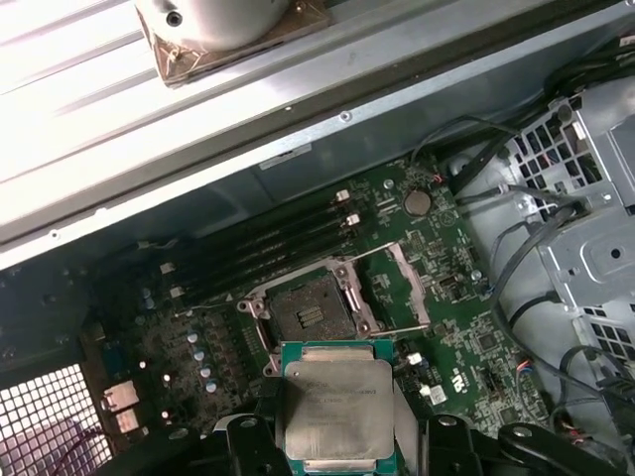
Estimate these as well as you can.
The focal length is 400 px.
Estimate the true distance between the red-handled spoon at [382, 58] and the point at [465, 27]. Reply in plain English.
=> I don't see the red-handled spoon anywhere in the frame.
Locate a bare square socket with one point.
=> [311, 315]
